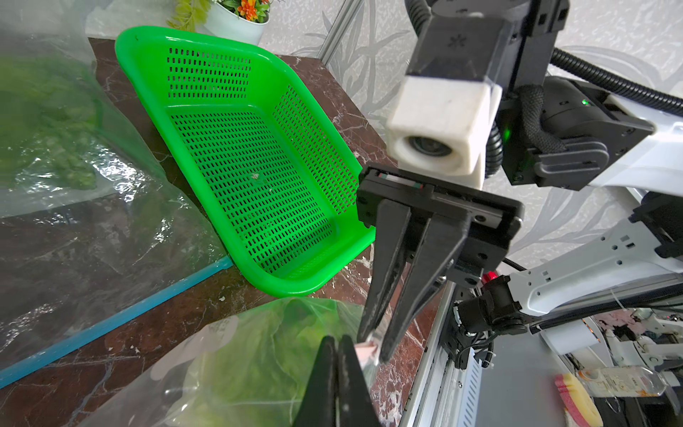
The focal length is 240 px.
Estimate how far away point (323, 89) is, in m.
0.698
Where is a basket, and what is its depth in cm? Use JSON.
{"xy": [240, 177], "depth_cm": 38.6}
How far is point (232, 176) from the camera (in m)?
0.378
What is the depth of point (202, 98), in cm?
40.2
